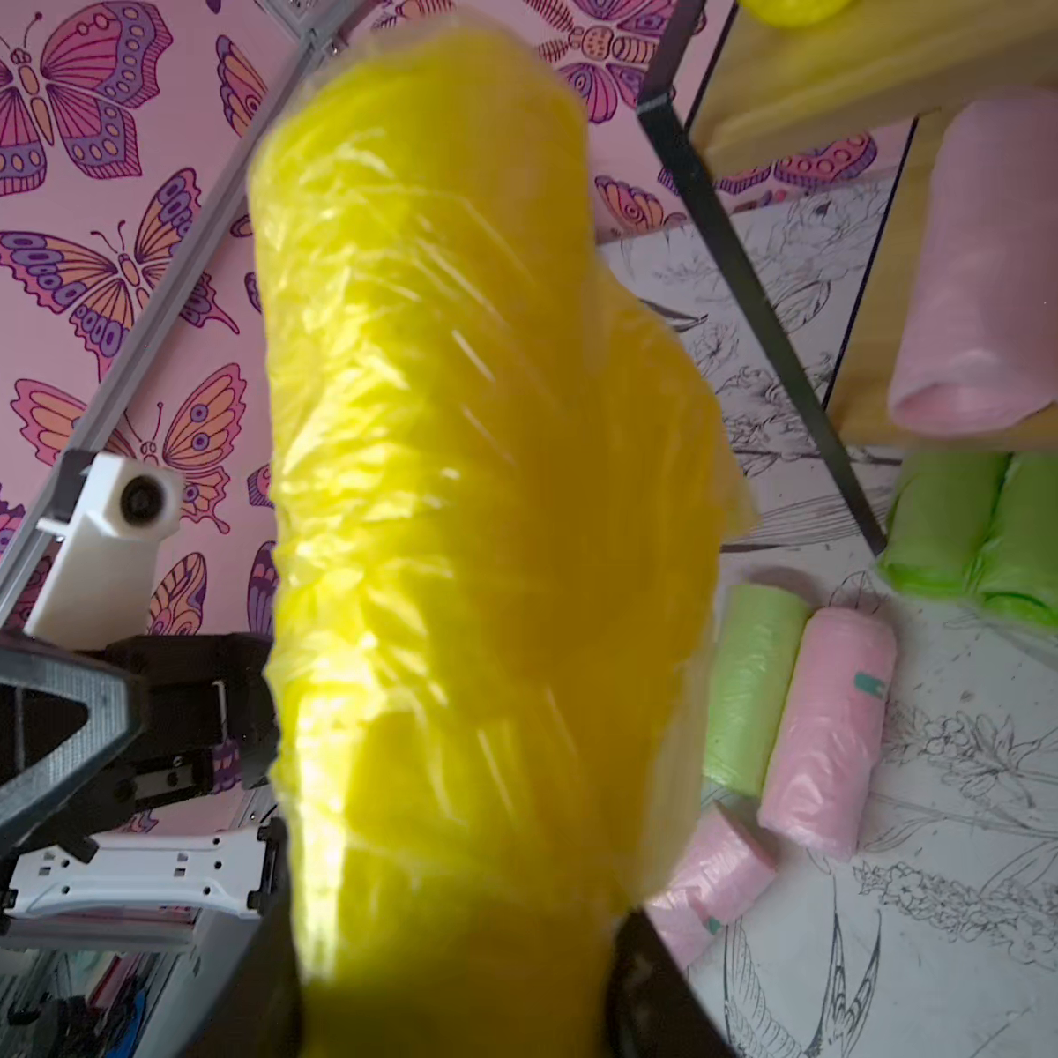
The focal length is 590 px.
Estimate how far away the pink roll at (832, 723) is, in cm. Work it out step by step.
True size ≈ 13.9 cm
Opposite edges: (803, 846), (859, 613)
Size in the image = sqrt((859 - 803)^2 + (846 - 613)^2) = 240 px
Depth = focal length * true size / size in the image = 590 * 13.9 / 240 = 34.2 cm
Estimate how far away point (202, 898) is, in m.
0.484
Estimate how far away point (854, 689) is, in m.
0.367
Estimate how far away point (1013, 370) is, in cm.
22.5
